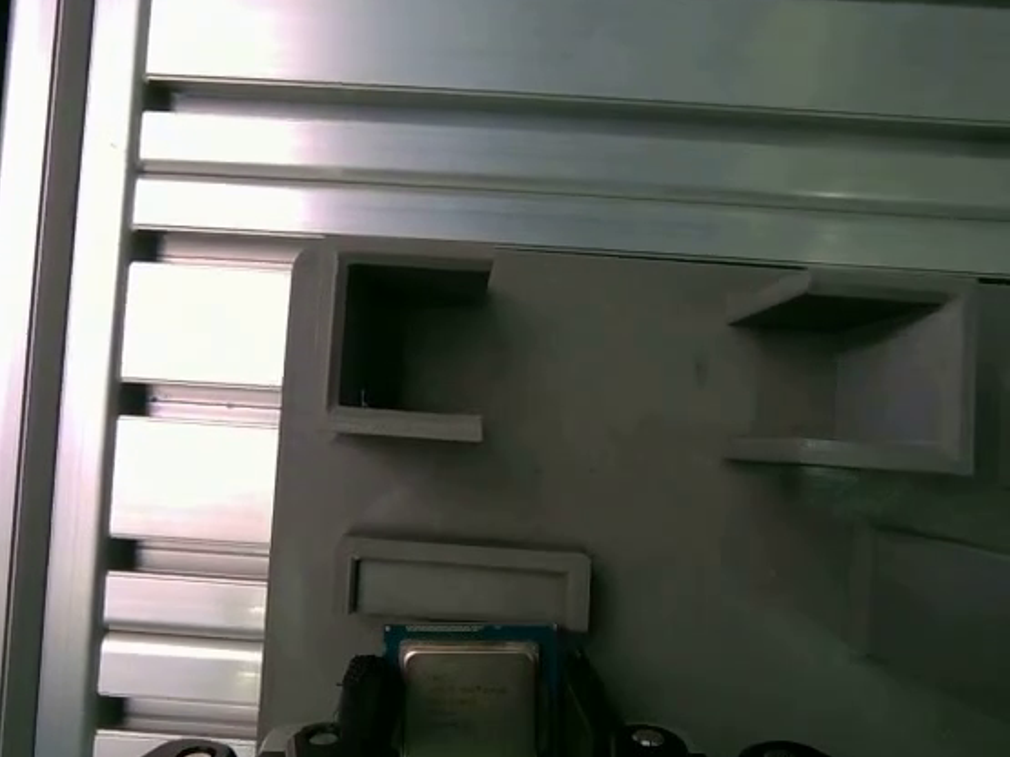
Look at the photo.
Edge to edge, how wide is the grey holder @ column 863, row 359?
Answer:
about 4.7 centimetres
